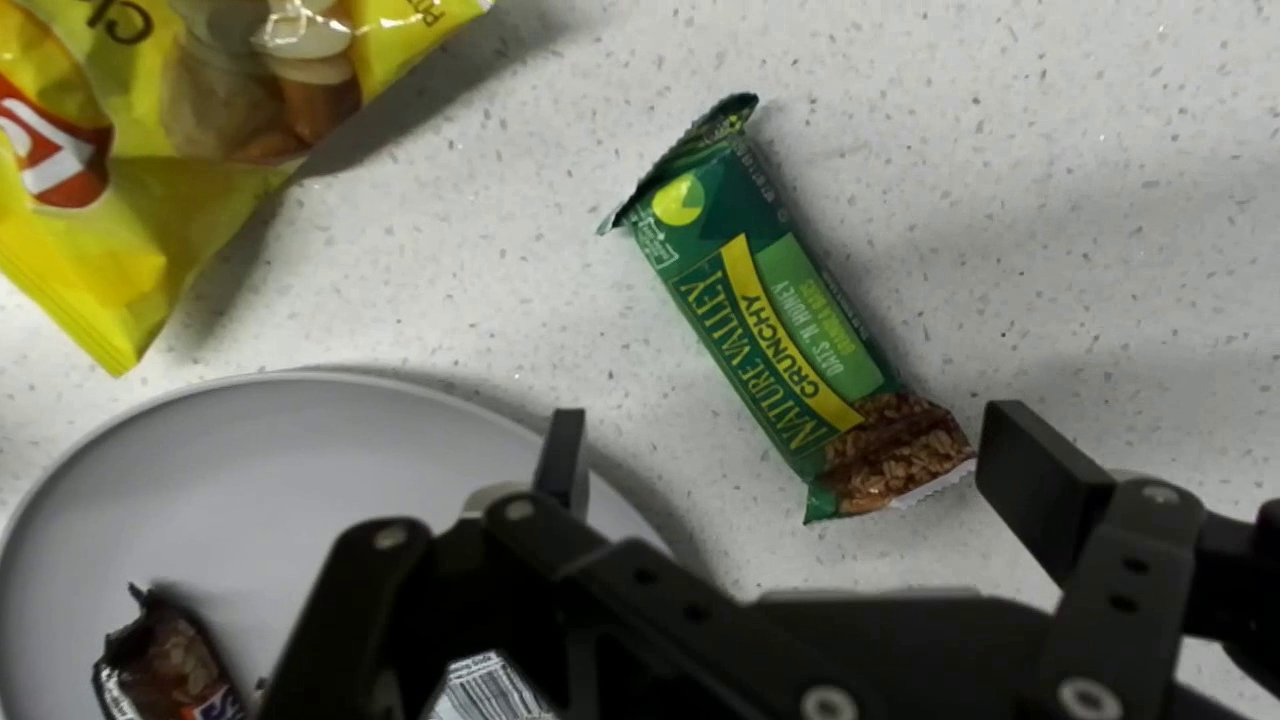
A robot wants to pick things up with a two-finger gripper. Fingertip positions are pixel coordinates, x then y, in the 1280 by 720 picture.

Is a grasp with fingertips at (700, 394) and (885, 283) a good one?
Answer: Yes

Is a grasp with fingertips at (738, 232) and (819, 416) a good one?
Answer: No

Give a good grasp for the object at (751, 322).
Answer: [[693, 383], [874, 268]]

